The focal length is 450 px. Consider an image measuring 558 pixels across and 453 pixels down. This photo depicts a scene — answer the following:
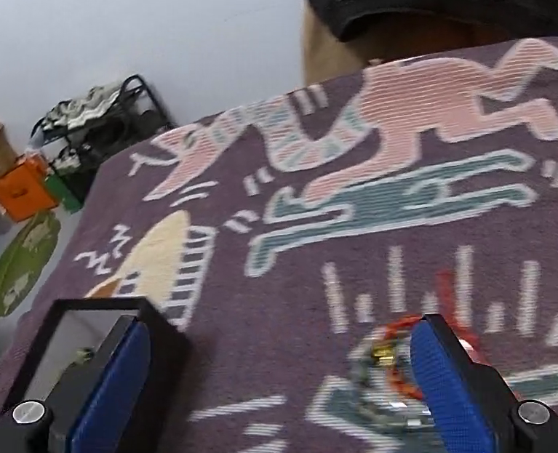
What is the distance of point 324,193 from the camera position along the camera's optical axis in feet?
1.228

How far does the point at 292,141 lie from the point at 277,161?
1.21 inches

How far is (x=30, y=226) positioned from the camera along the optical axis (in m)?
2.359

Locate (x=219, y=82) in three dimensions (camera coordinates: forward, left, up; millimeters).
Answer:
(1823, 253, 609)

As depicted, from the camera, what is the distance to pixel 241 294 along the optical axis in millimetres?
333

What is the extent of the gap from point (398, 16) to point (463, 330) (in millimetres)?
464

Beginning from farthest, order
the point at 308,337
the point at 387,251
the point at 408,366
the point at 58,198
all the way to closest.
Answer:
1. the point at 58,198
2. the point at 387,251
3. the point at 308,337
4. the point at 408,366

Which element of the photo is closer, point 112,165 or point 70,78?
point 112,165

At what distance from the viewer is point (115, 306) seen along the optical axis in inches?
11.82

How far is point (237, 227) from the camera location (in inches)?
15.40

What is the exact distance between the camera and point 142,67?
1.803 meters

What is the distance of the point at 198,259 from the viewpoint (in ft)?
1.244

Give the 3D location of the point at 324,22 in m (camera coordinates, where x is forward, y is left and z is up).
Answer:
(0.566, -0.063, 0.278)

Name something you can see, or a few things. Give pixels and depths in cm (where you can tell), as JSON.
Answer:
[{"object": "box", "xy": [163, 386], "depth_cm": 28.0}, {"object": "red bracelet", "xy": [406, 361]}, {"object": "clear beaded bracelet", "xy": [380, 405]}]

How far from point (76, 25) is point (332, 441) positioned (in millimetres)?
1962

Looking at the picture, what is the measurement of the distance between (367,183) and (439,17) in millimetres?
339

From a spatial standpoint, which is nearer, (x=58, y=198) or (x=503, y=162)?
(x=503, y=162)

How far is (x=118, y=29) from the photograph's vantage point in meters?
1.669
